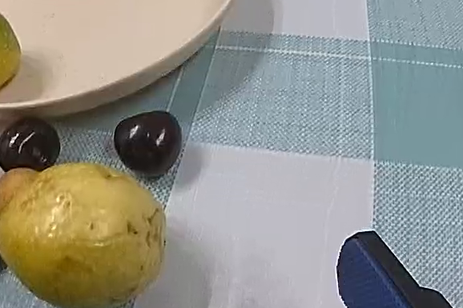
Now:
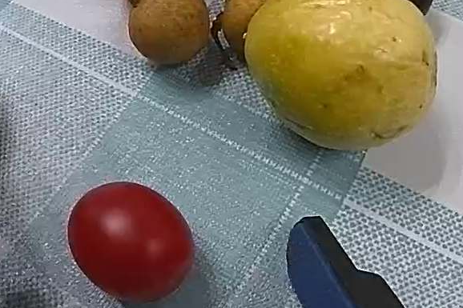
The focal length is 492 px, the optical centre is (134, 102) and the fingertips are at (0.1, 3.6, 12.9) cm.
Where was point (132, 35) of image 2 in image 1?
out of view
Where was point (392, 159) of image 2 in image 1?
[157, 301]
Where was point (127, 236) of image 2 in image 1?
out of view
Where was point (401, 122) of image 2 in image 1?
[128, 285]
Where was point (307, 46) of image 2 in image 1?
[25, 247]
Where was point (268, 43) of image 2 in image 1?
[4, 247]
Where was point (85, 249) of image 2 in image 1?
out of view
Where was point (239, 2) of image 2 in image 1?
out of view
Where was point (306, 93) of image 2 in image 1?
[38, 282]
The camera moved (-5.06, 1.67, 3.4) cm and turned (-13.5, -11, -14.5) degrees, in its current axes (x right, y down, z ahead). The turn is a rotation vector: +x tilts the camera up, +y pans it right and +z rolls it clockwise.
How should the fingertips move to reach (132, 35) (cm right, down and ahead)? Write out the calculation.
In image 1: out of view, so can't triangulate
Depth by eye ≈ 15.6 cm
Right of the camera = (x − centre x) × depth ÷ focal length = (132 − 134) × 15.6 ÷ 492 = -0.1 cm
Down from the camera = (y − centre y) × depth ÷ focal length = (35 − 102) × 15.6 ÷ 492 = -2.1 cm
From the fingertips = (right, down, depth) − fingertips = (-0.1, -2.1, 15.6) − (0.1, 3.6, 12.9) = (-0.2, -5.7, 2.7) cm
Between the fingers? no
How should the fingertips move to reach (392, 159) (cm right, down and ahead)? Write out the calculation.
In image 1: (157, 301)
Lens distortion: too large to triangulate
Depth by eye ≈ 13.3 cm
Right of the camera ≈ 7.8 cm
Down from the camera ≈ 1.7 cm
From the fingertips = (right, down, depth) − fingertips = (7.8, 1.7, 13.3) − (0.1, 3.6, 12.9) = (7.7, -1.9, 0.4) cm
Between the fingers? no
